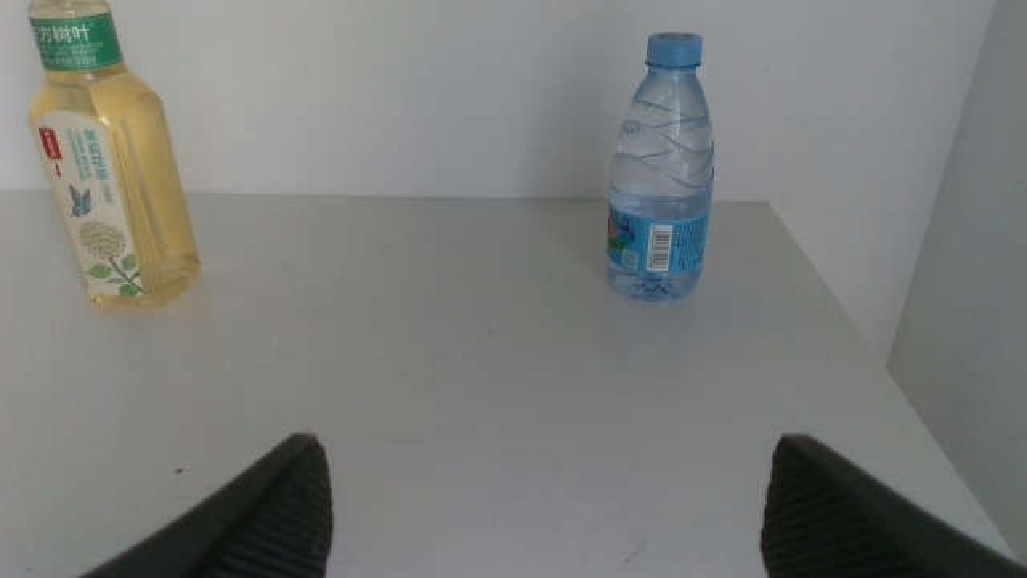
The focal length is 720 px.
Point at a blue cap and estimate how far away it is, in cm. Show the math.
Pixel: (676, 47)
Edge pixels: (647, 50), (702, 50)
Apparent size = 702 - 647 = 55 px
Physical size ≈ 3.1 cm
Depth = focal length · physical size / apparent size = 720 · 3.1 / 55 = 40.6 cm
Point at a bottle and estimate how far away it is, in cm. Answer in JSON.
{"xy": [98, 126], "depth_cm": 41.2}
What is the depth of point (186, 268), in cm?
49.7
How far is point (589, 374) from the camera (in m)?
0.418
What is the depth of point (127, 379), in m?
0.408
